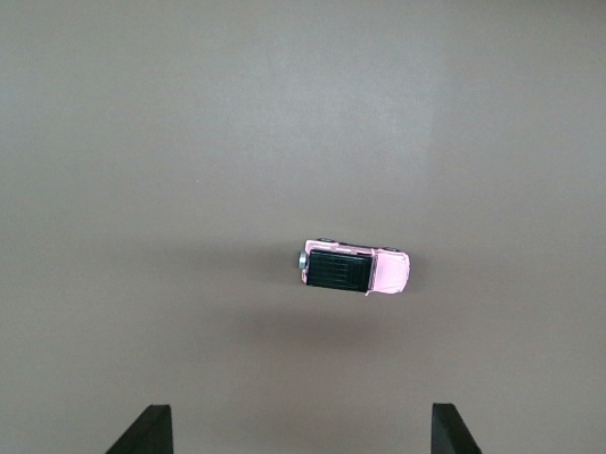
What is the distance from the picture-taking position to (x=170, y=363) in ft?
1.83

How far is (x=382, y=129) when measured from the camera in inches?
20.21

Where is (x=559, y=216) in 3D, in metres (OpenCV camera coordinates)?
(0.312, -0.013, 0.516)

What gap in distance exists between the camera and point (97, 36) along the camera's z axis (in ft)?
1.69

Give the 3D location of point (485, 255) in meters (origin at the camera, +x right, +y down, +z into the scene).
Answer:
(0.224, 0.035, 0.526)

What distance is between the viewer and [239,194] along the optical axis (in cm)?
52.9

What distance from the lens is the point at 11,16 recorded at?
1.689 feet

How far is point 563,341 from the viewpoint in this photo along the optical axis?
0.54 meters

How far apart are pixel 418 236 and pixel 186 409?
36.8 cm

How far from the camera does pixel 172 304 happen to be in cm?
54.9

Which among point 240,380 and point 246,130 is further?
point 240,380

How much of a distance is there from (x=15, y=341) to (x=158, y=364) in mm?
179

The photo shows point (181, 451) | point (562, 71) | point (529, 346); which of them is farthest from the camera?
point (181, 451)

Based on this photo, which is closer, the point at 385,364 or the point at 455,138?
the point at 455,138

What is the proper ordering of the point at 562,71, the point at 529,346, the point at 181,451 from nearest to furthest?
1. the point at 562,71
2. the point at 529,346
3. the point at 181,451

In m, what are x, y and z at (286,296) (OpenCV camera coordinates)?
(-0.020, 0.086, 0.543)

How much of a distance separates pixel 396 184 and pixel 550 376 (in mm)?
321

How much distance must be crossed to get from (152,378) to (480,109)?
51.8 cm

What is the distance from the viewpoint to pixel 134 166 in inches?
20.87

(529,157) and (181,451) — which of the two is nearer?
(529,157)

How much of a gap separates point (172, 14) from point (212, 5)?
46mm

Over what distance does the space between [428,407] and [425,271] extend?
0.598ft

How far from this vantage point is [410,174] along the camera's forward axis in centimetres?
51.8
